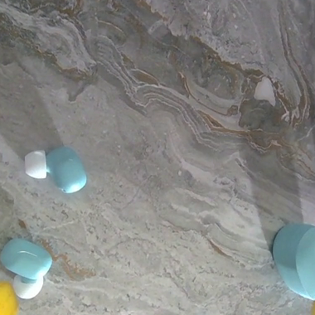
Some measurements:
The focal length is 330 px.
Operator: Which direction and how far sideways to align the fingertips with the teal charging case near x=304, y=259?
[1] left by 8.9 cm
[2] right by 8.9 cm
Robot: [2] right by 8.9 cm
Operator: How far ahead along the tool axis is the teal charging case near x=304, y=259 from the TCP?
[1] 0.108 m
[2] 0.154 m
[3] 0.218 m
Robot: [1] 0.108 m
